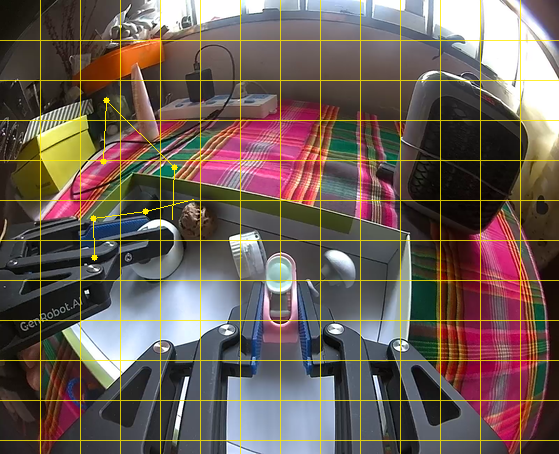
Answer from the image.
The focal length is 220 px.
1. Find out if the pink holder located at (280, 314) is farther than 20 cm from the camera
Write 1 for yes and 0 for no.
0
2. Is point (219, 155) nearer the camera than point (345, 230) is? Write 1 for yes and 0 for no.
0
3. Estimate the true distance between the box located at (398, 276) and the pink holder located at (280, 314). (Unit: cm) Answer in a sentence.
A string stretched from the box located at (398, 276) to the pink holder located at (280, 314) would measure 7.3 cm.
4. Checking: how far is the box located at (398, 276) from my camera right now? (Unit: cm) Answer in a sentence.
The picture puts the box located at (398, 276) at a depth of 11.1 cm.
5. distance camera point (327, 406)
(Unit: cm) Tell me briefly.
Point (327, 406) has a depth from the camera of 8.5 cm.
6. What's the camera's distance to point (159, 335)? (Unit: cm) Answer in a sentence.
Relative to the camera, point (159, 335) sits at a depth of 11.1 cm.
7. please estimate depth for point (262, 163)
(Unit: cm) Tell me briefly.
Point (262, 163) sits 22.4 cm from the camera.
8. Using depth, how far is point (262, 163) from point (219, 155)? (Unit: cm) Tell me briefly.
Going straight from point (262, 163) to point (219, 155) covers 5.7 cm.
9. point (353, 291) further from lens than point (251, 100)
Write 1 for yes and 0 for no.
0
